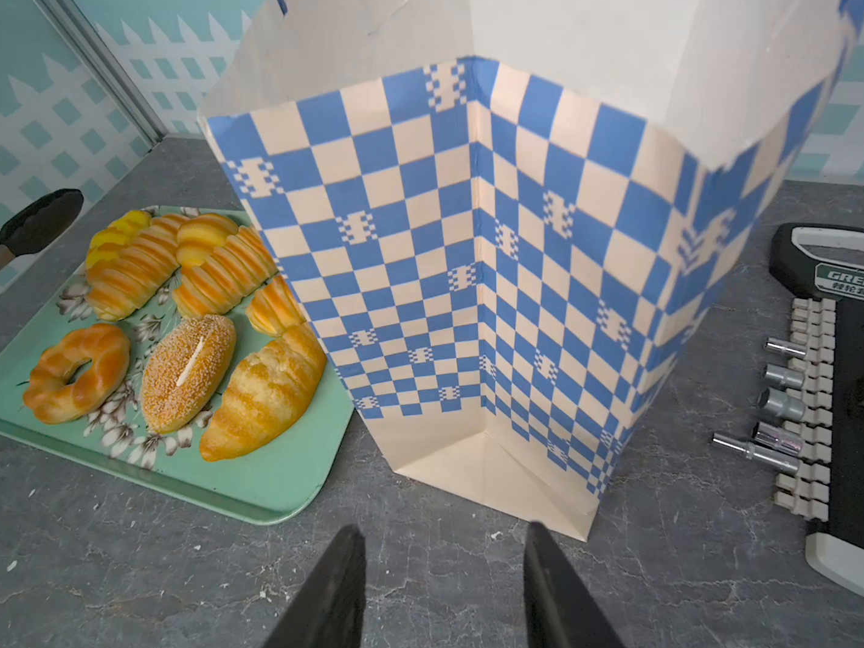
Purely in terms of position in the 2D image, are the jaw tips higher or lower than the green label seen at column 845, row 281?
In the 2D image, the jaw tips appear lower than the green label seen at column 845, row 281.

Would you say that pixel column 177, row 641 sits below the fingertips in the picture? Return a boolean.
True.

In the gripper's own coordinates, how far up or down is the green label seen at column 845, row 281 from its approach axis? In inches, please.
The gripper's vertical error to the green label seen at column 845, row 281, expressed in its own frame, is 1.5 in down.

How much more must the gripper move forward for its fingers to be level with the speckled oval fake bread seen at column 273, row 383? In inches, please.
Looks like 8.9 in.

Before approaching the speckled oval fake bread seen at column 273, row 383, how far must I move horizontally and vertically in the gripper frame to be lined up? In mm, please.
It's 141 mm left and 113 mm down in the gripper's frame.

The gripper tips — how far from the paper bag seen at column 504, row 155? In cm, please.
Roughly 10.1 cm.

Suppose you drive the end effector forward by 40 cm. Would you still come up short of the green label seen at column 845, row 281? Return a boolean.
false

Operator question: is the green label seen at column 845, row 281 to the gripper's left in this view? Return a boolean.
false

